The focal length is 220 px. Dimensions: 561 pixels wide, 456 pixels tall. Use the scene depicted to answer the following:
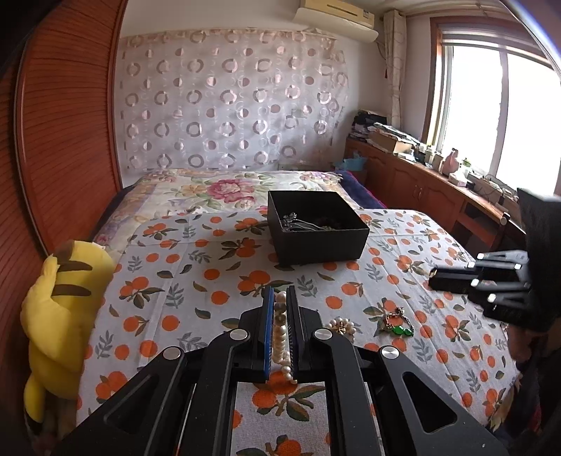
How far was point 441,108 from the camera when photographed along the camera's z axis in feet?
4.372

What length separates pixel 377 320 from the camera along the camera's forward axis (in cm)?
22.9

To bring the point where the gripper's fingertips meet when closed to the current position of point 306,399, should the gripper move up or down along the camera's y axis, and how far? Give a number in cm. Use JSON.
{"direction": "down", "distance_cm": 10.8}

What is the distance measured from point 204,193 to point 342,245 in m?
0.984

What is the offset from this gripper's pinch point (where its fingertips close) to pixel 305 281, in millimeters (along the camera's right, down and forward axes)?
(33, 21, 146)

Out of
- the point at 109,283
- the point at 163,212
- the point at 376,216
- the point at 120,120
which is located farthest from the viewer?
the point at 120,120

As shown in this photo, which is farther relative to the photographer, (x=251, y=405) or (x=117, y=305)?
(x=117, y=305)

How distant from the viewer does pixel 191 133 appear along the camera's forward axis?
176.1 cm

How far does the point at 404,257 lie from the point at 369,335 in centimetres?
18.9

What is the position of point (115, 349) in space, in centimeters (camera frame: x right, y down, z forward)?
(-17.8, 11.9, 15.8)

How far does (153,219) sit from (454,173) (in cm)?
172.6

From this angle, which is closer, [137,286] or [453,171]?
[137,286]

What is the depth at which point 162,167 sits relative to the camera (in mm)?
1859

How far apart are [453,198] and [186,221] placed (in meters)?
1.506

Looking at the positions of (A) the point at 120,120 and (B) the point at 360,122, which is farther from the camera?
(B) the point at 360,122

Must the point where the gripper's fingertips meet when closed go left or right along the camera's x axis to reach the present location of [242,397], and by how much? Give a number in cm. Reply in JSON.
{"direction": "left", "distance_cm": 3.3}

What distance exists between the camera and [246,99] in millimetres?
1712

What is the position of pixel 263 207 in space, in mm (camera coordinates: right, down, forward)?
(-81, -149, 1017)

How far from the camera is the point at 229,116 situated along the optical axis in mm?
1777

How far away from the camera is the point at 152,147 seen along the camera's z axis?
1.712 metres

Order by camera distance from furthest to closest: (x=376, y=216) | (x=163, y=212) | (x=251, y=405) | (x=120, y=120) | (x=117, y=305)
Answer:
1. (x=120, y=120)
2. (x=163, y=212)
3. (x=376, y=216)
4. (x=117, y=305)
5. (x=251, y=405)

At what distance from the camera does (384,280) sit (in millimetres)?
286

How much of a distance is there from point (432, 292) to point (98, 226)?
3.843 ft

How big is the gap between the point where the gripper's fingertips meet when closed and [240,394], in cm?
11.1

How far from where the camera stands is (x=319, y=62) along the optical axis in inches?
63.01

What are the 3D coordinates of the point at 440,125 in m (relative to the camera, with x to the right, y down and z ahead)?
(1.547, -1.097, 1.440)

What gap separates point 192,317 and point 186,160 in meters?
2.070
